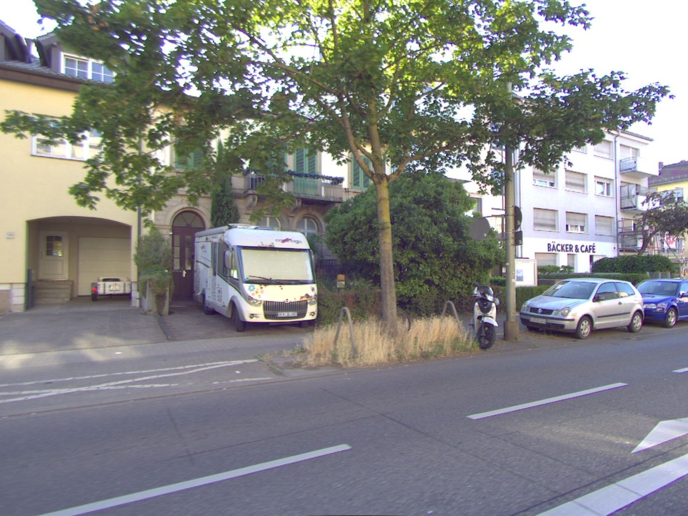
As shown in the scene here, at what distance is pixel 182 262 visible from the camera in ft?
56.8

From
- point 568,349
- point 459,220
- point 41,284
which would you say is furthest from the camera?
point 41,284

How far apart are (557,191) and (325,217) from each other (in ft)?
64.8

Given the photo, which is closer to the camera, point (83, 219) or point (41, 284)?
point (41, 284)

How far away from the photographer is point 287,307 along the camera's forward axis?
1108 centimetres

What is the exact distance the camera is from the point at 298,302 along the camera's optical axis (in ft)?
36.7

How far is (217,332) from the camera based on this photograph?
1037 centimetres

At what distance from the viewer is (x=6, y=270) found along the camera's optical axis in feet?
47.1

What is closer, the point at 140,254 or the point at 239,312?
the point at 239,312

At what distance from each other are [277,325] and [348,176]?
35.9 ft

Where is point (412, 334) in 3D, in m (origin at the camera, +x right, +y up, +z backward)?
(1.31, -1.39, -7.95)

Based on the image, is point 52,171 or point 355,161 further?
point 52,171

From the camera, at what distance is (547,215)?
2823 cm

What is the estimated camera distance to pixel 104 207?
51.5 ft

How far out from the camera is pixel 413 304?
1446 cm

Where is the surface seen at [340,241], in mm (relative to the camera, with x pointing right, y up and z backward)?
(-103, 523, -13861)

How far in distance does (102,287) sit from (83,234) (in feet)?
15.1

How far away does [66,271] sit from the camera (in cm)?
1974

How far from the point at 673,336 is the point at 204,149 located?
1174 centimetres

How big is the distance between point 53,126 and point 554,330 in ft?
38.4

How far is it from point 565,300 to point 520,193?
58.1 ft

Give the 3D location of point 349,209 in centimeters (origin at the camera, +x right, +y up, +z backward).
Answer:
(19, 157, -1416)

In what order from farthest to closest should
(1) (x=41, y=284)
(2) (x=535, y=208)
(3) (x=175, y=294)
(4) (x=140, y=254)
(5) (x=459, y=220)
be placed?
(2) (x=535, y=208)
(1) (x=41, y=284)
(3) (x=175, y=294)
(4) (x=140, y=254)
(5) (x=459, y=220)
